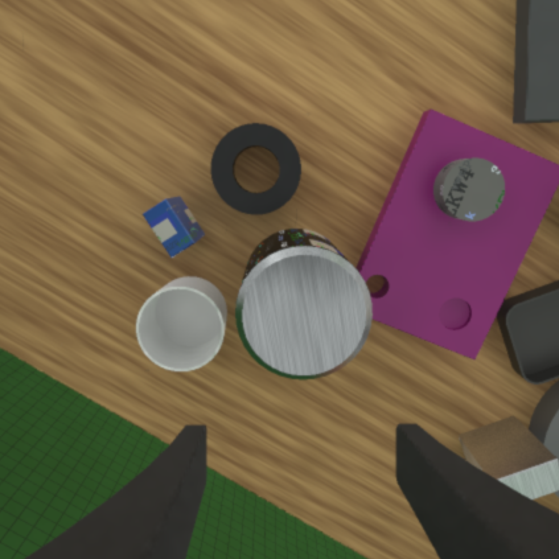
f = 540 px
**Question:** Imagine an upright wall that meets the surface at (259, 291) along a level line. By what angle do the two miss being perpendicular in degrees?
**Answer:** 0

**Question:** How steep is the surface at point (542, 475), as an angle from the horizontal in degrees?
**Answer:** 0

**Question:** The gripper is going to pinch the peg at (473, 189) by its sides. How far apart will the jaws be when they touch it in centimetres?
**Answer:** 4.1

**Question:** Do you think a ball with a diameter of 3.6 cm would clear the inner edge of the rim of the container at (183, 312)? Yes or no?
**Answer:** Yes

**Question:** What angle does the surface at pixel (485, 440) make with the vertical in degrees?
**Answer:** 0

